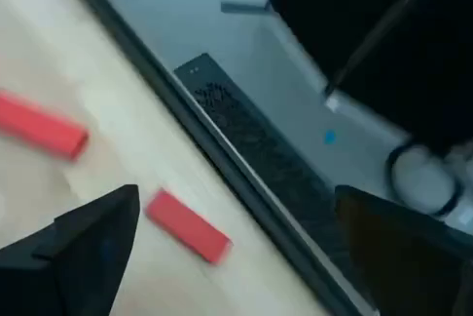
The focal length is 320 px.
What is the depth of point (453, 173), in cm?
133.0
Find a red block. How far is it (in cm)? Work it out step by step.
Location: (21, 119)
Opposite edges: (27, 140), (41, 107)
Apparent size = sqrt((41 - 27)^2 + (140 - 107)^2) = 36 px
Physical size: about 3.2 cm
Depth = focal length * physical size / apparent size = 320 * 3.2 / 36 = 28.4 cm
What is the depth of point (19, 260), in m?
0.056
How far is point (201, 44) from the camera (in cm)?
143.8
